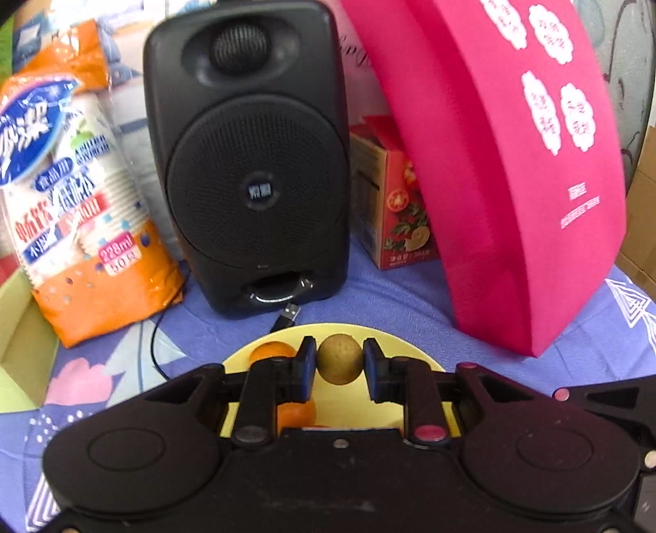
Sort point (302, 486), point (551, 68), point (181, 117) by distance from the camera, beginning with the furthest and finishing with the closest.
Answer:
point (551, 68) → point (181, 117) → point (302, 486)

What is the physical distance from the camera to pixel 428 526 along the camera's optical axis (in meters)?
0.035

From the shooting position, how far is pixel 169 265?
0.851ft

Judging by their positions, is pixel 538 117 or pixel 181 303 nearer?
pixel 538 117

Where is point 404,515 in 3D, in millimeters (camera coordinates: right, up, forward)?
(12, -41, 38)

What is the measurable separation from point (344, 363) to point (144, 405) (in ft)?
0.272

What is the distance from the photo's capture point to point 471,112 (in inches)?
6.86

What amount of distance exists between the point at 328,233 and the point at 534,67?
0.835 feet

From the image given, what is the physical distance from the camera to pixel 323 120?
0.598 feet

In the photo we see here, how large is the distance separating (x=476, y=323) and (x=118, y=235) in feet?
1.022

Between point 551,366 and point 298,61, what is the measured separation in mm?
307

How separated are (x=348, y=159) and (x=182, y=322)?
0.665ft

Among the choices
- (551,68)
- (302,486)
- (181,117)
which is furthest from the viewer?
(551,68)

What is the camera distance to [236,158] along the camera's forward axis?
0.176 m

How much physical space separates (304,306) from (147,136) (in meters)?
0.237

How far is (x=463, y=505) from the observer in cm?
3.8

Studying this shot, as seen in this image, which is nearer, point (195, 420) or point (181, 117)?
point (195, 420)

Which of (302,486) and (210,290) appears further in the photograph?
(210,290)

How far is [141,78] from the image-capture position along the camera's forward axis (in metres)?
0.206

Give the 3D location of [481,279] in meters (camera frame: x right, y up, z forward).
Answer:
(0.116, -0.006, 0.222)

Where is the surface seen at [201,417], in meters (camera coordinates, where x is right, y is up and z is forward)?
(-0.036, -0.039, 0.069)

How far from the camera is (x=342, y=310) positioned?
0.268 m

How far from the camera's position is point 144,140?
0.247m
